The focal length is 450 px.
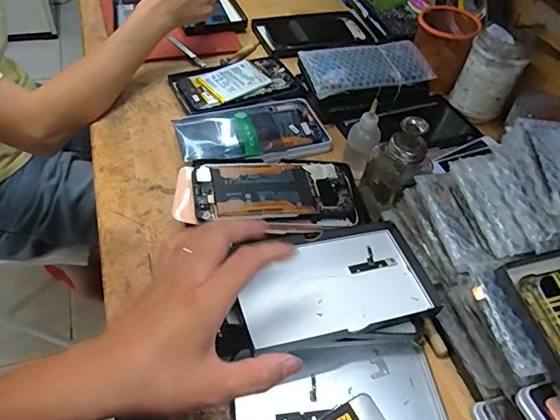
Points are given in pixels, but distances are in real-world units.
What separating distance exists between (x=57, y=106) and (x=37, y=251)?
0.317 meters

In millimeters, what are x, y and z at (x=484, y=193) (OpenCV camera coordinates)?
(169, -13, 378)

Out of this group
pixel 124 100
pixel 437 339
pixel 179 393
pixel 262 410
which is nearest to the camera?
pixel 179 393

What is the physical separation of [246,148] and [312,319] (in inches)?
9.64

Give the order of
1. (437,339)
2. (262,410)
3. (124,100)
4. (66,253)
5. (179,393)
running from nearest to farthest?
(179,393)
(262,410)
(437,339)
(124,100)
(66,253)

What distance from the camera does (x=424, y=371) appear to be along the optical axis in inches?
16.07

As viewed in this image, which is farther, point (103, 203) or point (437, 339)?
point (103, 203)

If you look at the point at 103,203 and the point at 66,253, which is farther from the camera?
the point at 66,253

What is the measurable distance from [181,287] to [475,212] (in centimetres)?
24.6

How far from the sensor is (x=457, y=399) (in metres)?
0.396

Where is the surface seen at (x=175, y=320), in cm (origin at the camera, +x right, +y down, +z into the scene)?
(-6.9, 7.3, 29.4)

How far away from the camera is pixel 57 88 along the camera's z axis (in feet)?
1.779

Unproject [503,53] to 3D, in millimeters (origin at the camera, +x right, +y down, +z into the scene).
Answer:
(277, -194, 569)

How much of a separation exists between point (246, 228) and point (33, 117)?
0.340 metres

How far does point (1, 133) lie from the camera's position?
51.5 centimetres

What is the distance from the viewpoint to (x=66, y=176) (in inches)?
29.63

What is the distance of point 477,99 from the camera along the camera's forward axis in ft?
2.026

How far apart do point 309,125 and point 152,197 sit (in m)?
0.225

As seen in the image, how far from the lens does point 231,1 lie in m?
0.786

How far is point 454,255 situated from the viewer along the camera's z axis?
38.9cm

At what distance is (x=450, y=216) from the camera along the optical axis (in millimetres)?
395

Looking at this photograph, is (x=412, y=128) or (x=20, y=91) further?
(x=20, y=91)

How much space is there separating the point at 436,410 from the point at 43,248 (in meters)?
0.658
